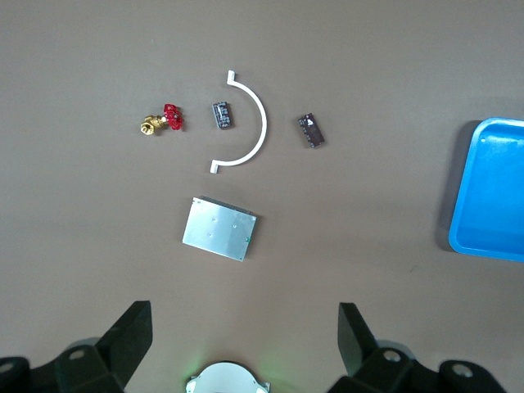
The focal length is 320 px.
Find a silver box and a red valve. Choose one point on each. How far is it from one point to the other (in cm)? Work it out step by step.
Silver box: pixel (219, 228), depth ≈ 63.6 cm
Red valve: pixel (173, 116), depth ≈ 59.7 cm
Offset in the image plane ≈ 22.9 cm
Depth offset = 63.6 - 59.7 = 3.9 cm
Distance = √(offset in the image plane² + depth offset²) = √(22.9² + 3.9²) = 23.2 cm
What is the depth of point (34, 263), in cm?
71.1
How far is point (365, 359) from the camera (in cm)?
11.1
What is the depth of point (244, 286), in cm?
69.1
